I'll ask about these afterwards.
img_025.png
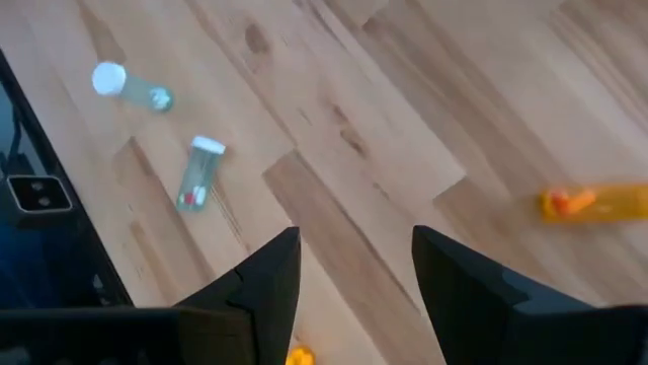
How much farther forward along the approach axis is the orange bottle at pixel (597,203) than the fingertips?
10.2 centimetres
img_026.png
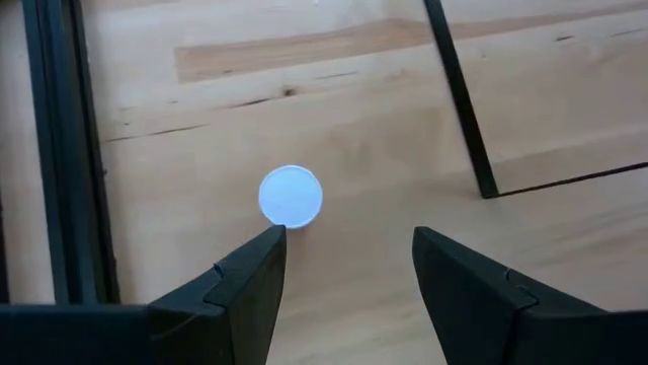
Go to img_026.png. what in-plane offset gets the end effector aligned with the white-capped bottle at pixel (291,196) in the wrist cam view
2.5 centimetres to the left; 0.2 centimetres up
